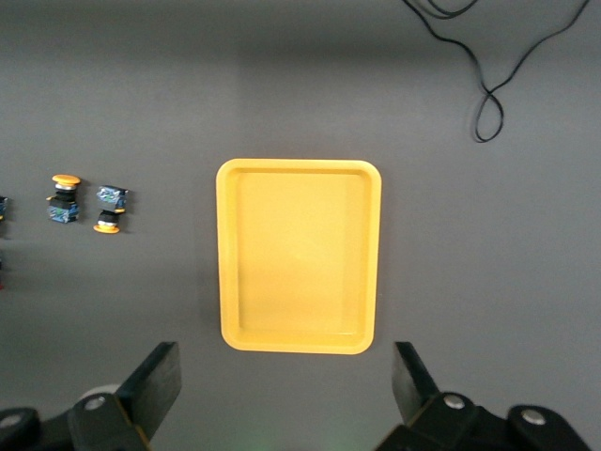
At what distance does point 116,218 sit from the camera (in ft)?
2.082

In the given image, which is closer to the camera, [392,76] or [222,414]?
[392,76]

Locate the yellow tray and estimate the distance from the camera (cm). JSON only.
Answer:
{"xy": [299, 254], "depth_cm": 63.5}

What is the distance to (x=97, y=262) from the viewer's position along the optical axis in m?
0.662

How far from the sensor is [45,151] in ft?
2.071

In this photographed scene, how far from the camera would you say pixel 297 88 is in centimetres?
58.9

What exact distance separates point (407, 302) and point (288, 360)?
0.242 m

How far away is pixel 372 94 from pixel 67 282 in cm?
64.3

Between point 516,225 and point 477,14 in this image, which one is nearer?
point 477,14

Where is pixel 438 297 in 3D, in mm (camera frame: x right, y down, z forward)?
(237, 124, 636)

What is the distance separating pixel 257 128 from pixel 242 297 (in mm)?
297

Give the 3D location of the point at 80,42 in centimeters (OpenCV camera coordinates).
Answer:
(-36.9, -30.5, 59.5)

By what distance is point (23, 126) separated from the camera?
62.5 cm

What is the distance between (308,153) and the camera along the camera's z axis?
0.605m

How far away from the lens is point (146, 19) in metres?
0.583

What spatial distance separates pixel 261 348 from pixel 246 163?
32.6 centimetres

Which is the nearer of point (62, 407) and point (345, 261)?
point (345, 261)

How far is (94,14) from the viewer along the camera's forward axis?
586 millimetres
